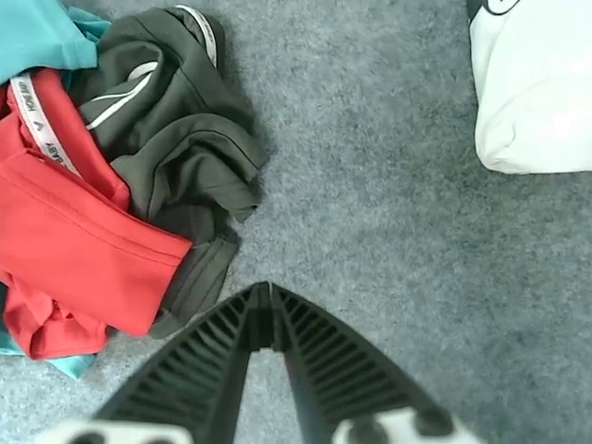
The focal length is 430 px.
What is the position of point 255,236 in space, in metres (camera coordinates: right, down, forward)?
(-0.024, 0.009, 0.256)

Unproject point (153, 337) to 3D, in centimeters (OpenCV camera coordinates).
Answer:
(-8.1, 6.6, 24.5)

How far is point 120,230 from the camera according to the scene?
0.200 metres

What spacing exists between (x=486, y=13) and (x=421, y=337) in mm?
185

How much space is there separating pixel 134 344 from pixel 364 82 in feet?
0.682

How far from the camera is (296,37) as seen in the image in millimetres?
246

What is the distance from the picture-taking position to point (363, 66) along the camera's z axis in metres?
0.246

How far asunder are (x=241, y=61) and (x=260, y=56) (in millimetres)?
12

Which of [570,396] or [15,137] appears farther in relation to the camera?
[570,396]

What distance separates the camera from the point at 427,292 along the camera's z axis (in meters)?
0.258

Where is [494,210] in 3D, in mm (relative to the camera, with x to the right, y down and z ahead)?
(115, -7, 253)

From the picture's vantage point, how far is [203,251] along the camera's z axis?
0.784 ft

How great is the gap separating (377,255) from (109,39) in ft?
0.627

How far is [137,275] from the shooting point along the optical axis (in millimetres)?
210

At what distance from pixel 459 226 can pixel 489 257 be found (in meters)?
0.025

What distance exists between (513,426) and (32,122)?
0.312m

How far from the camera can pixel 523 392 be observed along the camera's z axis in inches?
10.36

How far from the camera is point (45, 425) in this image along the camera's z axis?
27.2 centimetres

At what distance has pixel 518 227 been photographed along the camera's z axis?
253 millimetres
